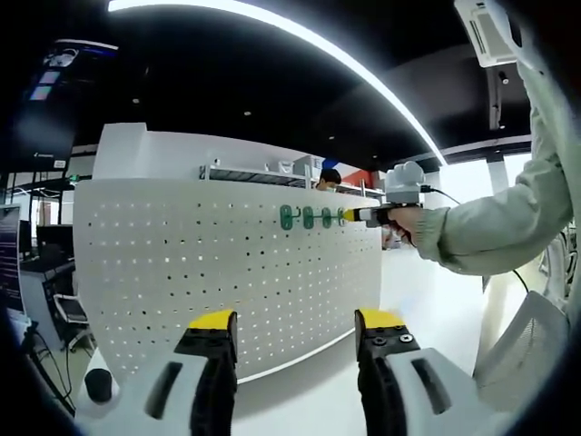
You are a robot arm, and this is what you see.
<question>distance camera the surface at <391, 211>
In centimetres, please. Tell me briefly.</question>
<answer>Roughly 31.0 centimeters.</answer>
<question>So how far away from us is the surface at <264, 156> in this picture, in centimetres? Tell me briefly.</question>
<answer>The surface at <264, 156> sits about 311.6 centimeters away.</answer>
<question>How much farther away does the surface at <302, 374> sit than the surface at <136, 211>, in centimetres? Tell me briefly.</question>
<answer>Estimated 9.5 centimeters.</answer>
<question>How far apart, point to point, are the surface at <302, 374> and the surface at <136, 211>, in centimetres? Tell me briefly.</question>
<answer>The distance is about 40.7 centimeters.</answer>
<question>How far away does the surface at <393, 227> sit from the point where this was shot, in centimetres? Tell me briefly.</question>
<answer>Roughly 33.1 centimeters.</answer>
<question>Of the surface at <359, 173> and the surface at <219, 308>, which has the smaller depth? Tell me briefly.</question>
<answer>The surface at <219, 308> is nearer.</answer>
